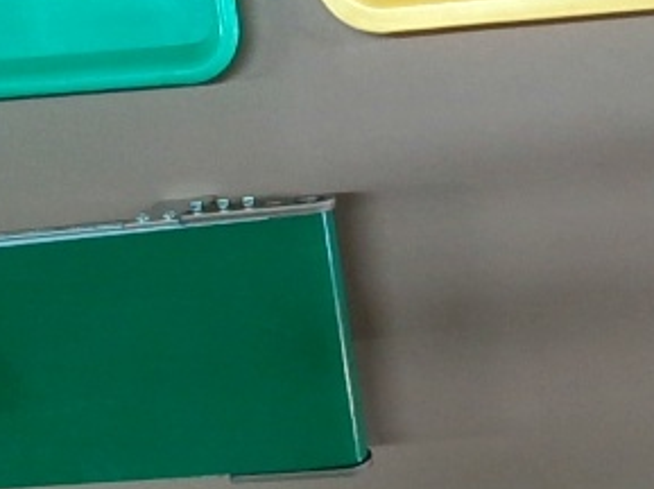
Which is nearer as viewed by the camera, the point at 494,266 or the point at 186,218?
the point at 186,218

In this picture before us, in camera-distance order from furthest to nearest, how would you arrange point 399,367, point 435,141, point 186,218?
point 399,367
point 435,141
point 186,218

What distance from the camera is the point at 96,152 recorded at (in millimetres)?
558

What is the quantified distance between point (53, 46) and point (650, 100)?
0.351 m

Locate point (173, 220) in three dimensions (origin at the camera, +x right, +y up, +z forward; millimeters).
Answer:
(-81, 13, 488)

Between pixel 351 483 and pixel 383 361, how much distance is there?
92 millimetres

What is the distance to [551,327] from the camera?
53.0 cm

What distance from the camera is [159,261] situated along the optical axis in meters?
0.493

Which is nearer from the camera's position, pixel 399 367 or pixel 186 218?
pixel 186 218

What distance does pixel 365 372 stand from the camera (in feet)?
1.840

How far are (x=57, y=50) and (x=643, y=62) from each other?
1.123ft

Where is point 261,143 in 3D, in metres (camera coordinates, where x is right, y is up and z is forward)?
(-0.038, 0.060, 0.536)

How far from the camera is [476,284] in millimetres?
532

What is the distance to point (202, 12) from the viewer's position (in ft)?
1.709

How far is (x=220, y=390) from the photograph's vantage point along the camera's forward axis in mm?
507

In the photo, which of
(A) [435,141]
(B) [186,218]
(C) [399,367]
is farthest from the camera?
(C) [399,367]

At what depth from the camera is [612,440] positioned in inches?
21.32

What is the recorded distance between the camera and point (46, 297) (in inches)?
20.13

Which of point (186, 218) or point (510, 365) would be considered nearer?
point (186, 218)

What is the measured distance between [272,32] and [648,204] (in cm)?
24.2

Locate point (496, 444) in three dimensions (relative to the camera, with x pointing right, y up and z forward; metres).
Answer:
(0.110, -0.130, 0.558)

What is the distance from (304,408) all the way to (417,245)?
11.9cm

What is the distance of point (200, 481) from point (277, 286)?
19.2 cm
